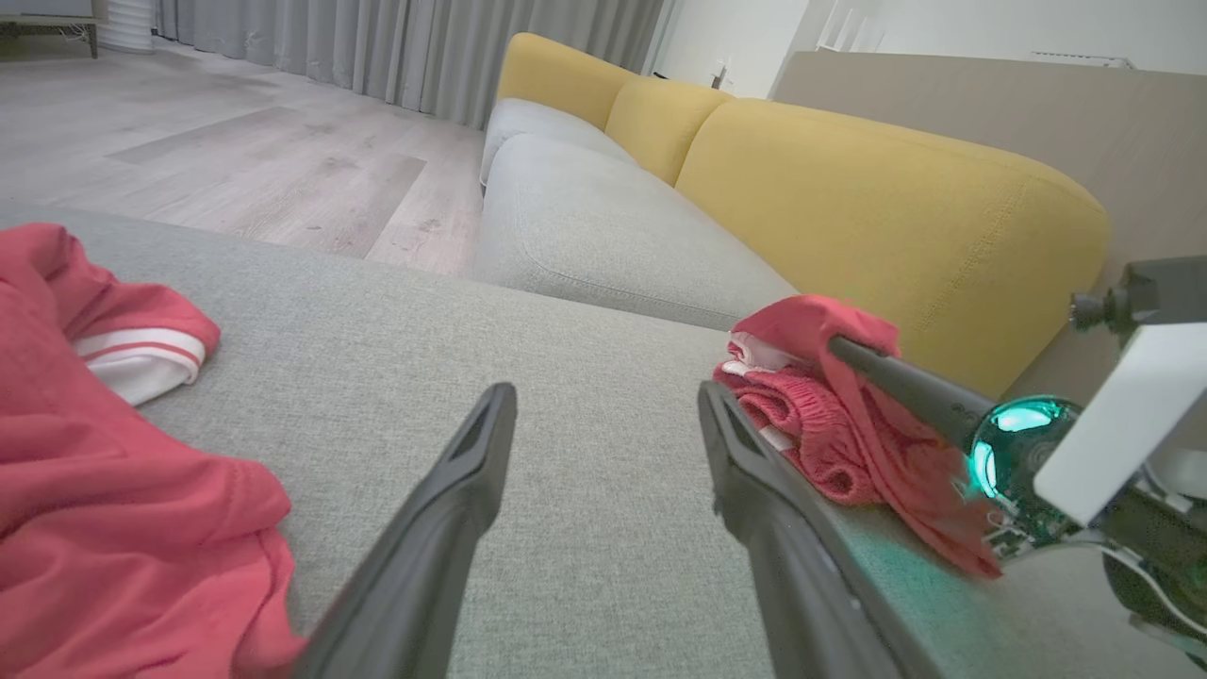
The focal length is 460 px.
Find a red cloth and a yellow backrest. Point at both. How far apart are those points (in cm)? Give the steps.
Red cloth: pixel (873, 458), depth ≈ 25.0 cm
Yellow backrest: pixel (911, 223), depth ≈ 72.8 cm
Gap in the image plane ≈ 44.2 cm
Depth gap = 72.8 − 25.0 = 47.8 cm
Total distance = √(gap in the image plane² + depth gap²) = √(44.2² + 47.8²) = 65.1 cm
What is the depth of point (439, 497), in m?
0.076
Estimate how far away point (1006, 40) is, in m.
1.132
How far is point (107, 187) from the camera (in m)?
1.015
